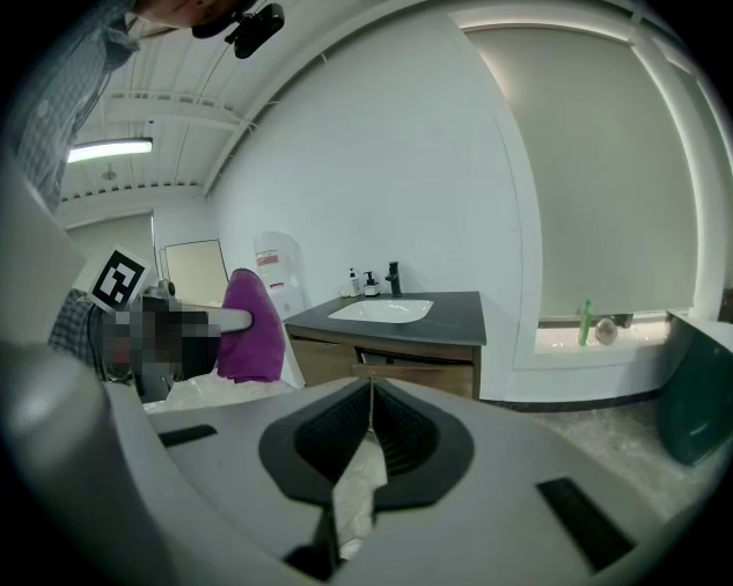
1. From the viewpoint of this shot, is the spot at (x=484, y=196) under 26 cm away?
nope
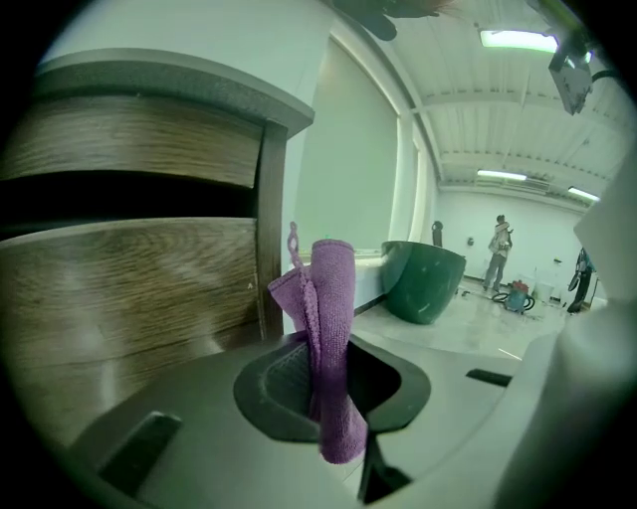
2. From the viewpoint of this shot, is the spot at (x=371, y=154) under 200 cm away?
yep
